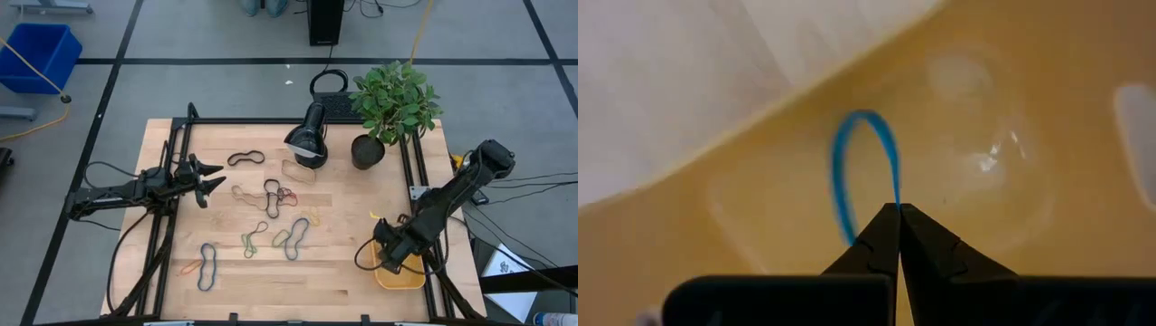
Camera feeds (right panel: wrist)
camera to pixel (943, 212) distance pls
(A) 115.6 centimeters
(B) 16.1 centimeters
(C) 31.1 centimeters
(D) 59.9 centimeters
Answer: B
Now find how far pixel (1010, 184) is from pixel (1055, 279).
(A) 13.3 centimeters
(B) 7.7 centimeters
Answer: A
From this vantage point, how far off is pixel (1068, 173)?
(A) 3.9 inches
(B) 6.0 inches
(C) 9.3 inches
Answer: B
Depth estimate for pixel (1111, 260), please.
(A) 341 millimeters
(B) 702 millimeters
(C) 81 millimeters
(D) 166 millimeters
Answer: D
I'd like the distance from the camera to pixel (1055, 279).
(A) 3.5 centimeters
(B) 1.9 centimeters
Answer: A
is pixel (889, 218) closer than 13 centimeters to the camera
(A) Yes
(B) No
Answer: A
